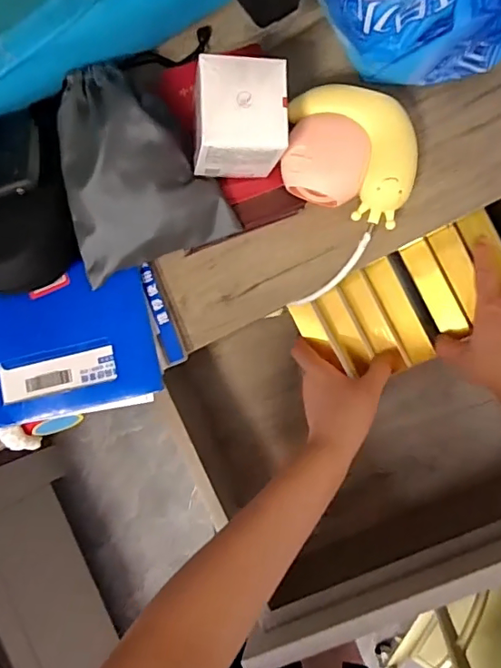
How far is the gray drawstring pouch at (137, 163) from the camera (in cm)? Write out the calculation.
Edges: (91, 66), (165, 255)
Physical size ~ 17.7 cm
Size in the image = sqrt((165 - 91)**2 + (255 - 66)**2) = 203 px
Focal length ~ 510 px
Depth = focal length * physical size / size in the image = 510 * 17.7 / 203 = 44.5 cm
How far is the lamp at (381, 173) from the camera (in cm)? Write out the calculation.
Edges: (306, 91), (394, 228)
Physical size ~ 13.7 cm
Size in the image = sqrt((394 - 306)**2 + (228 - 91)**2) = 163 px
Depth = focal length * physical size / size in the image = 510 * 13.7 / 163 = 42.9 cm
